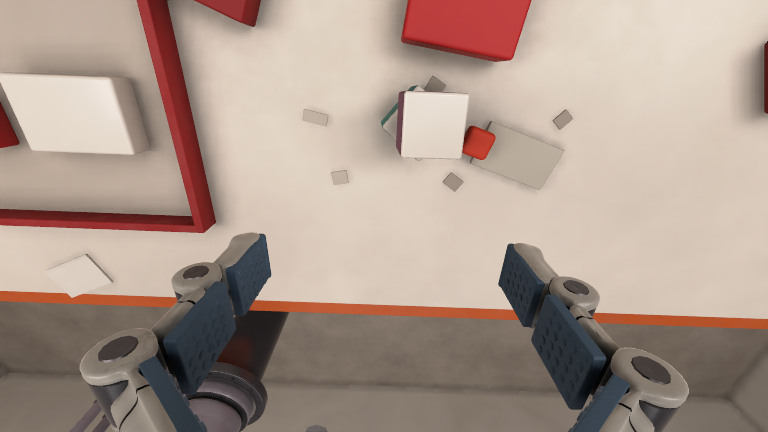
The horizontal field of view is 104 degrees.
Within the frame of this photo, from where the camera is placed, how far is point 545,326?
4.01 inches

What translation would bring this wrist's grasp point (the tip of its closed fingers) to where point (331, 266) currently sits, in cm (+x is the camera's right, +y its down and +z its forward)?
(-8.6, 6.3, 35.4)

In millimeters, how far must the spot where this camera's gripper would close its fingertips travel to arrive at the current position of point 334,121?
302

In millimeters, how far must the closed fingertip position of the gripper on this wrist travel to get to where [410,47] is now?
312

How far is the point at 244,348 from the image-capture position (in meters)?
0.611

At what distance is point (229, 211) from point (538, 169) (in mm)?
448

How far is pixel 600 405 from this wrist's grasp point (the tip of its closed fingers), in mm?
89

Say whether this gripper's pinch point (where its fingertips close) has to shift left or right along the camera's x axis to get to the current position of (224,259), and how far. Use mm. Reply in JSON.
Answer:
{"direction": "left", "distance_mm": 60}

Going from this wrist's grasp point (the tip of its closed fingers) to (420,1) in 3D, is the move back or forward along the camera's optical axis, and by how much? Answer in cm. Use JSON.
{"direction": "forward", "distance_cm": 15.9}

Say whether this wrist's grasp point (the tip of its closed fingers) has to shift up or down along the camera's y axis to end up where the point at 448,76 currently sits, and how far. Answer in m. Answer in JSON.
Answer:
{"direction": "up", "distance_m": 0.191}

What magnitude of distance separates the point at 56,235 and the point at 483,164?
65.9 cm

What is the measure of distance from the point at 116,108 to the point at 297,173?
21.6cm

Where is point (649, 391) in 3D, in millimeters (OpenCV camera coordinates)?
(62, 41, 71)

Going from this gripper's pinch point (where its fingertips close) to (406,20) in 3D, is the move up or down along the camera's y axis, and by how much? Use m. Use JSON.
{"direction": "up", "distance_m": 0.217}

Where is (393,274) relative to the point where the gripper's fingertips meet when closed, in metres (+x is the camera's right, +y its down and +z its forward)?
(0.015, 0.077, 0.360)

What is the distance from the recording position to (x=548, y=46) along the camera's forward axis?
357 mm

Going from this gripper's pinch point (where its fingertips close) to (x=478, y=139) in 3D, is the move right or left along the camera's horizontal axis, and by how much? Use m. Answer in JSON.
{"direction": "right", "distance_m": 0.115}

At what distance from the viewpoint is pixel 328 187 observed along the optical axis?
43.5cm

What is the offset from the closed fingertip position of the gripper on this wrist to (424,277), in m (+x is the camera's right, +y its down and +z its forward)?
(0.066, 0.082, 0.362)

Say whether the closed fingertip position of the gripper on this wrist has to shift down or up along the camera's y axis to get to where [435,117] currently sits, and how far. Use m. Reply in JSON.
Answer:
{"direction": "up", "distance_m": 0.110}
